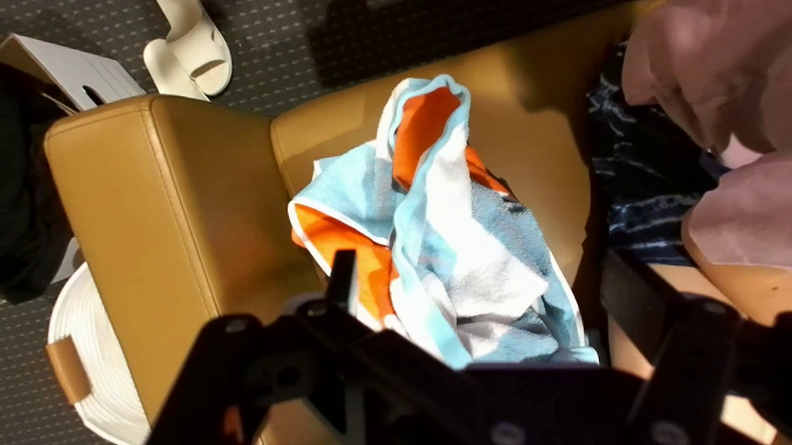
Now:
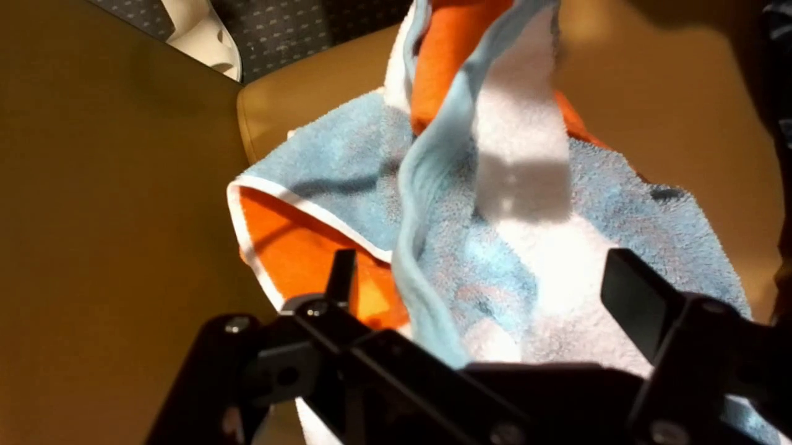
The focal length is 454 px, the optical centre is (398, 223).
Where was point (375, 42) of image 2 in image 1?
[358, 97]
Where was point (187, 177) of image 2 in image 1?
[261, 195]
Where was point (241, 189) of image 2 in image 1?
[296, 205]
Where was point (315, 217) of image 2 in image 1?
[340, 220]
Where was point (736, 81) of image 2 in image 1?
[570, 136]
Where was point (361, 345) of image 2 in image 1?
on the gripper
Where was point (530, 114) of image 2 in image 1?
[453, 174]
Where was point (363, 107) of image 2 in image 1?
[362, 153]
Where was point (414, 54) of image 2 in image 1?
[394, 134]
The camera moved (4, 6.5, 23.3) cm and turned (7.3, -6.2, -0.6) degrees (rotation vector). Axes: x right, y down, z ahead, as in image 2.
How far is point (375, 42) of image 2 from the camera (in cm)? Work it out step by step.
Match in image 1: (358, 97)
Lens distortion: small
Corrected for the turn = (358, 97) rotated by (-7.3, 6.2, 0.6) degrees = (409, 158)
Shift in y = 158 − 42 = 116 px
Pixels from centre = 158 − 223 = -65 px
Depth = (focal length × move down − pixels from centre × move ahead) ÷ shift = (454 × 6.5 − (-65) × 23.3) ÷ 116 = (2951 − (-1514.5)) ÷ 116 = 4465.5 ÷ 116 = 38.5 cm
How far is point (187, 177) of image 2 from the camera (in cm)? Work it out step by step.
Match in image 1: (261, 195)
Lens distortion: small
Corrected for the turn = (261, 195) rotated by (-7.3, 6.2, 0.6) degrees = (313, 252)
Shift in x = 313 − 187 = 126 px
Pixels from centre = 313 − 398 = -85 px
Depth = (focal length × move right − pixels from centre × move ahead) ÷ shift = (454 × 4 − (-85) × 23.3) ÷ 126 = (1816 − (-1980.5)) ÷ 126 = 3796.5 ÷ 126 = 30.1 cm
